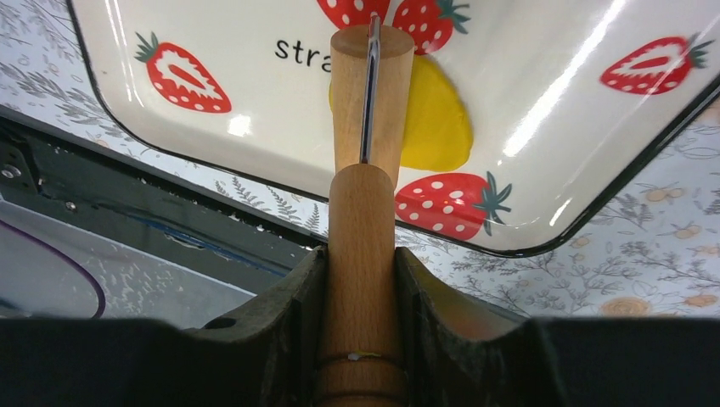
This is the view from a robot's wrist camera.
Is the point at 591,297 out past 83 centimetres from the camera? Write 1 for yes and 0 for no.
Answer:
0
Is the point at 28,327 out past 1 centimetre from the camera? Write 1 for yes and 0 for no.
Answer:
1
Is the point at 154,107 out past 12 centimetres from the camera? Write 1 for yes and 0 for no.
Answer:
1
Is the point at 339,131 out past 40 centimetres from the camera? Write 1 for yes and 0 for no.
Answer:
0
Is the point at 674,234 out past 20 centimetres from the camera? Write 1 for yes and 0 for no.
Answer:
1
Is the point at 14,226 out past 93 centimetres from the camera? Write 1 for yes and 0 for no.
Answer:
0
